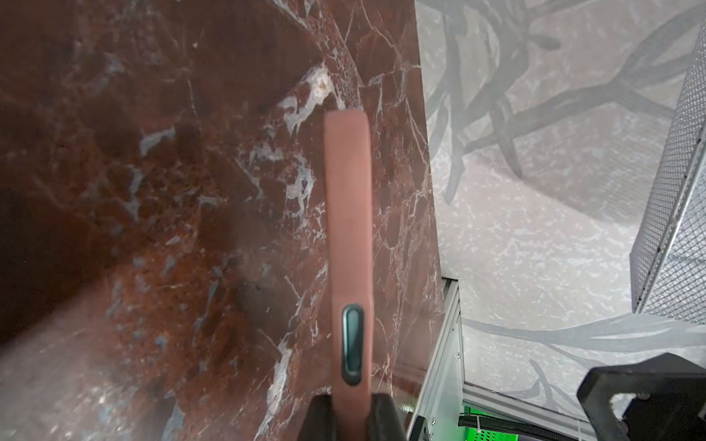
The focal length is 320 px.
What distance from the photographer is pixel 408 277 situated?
1.142ft

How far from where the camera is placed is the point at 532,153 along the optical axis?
0.395 m

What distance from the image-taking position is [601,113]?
0.343 meters

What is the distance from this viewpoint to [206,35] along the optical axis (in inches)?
4.96

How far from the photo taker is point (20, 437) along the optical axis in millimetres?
87

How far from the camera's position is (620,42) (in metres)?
0.308

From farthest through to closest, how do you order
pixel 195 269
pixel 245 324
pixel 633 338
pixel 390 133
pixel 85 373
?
pixel 633 338 > pixel 390 133 > pixel 245 324 > pixel 195 269 > pixel 85 373

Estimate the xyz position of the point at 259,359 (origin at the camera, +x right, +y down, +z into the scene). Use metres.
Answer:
(-0.048, 0.066, 0.163)

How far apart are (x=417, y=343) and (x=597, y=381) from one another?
26.6 cm

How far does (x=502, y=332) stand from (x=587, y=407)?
48.3 cm

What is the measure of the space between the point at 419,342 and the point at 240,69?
13.80 inches

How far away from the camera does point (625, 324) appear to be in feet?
1.505

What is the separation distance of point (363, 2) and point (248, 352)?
0.717 feet

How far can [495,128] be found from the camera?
399 mm

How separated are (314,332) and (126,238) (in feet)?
0.410

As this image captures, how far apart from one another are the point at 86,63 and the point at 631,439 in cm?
27.4

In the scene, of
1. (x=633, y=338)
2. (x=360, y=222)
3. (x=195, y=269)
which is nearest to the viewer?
(x=360, y=222)

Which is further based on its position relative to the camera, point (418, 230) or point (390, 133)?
point (418, 230)

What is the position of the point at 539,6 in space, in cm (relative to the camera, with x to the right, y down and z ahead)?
(18.2, -19.5, 32.1)

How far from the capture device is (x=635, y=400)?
0.169m

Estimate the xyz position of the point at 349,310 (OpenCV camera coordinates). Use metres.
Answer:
(-0.001, 0.020, 0.076)

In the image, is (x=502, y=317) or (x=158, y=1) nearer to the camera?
(x=158, y=1)

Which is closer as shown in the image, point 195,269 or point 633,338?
point 195,269
